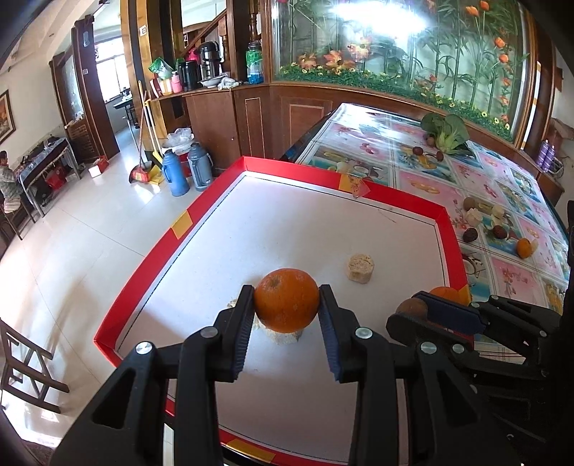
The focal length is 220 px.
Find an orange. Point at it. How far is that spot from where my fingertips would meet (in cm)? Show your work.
Where the fingertips would meet: at (284, 294), depth ≈ 13.1 cm
Orange: at (286, 298), depth ≈ 10.2 cm
Ahead = object depth - fingertip depth = 10.2 - 13.1 = -2.9 cm
Right of the fingertips ≈ 0.1 cm
Down from the fingertips ≈ -0.5 cm
Total distance = √(ahead² + right² + down²) = √((-2.9)² + 0.1² + (-0.5)²) = 2.9 cm
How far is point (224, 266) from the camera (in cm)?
18.3
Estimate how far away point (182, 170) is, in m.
1.482
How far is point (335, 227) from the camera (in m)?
0.215
